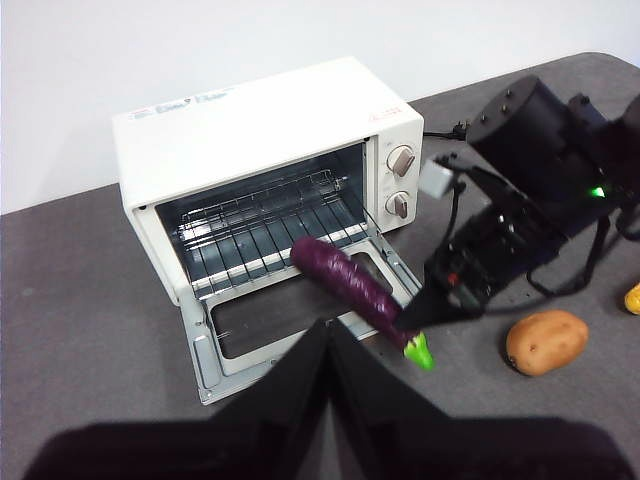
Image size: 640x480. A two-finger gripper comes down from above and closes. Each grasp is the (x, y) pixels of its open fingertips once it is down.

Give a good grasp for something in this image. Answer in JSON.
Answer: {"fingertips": [[522, 315], [568, 374]]}

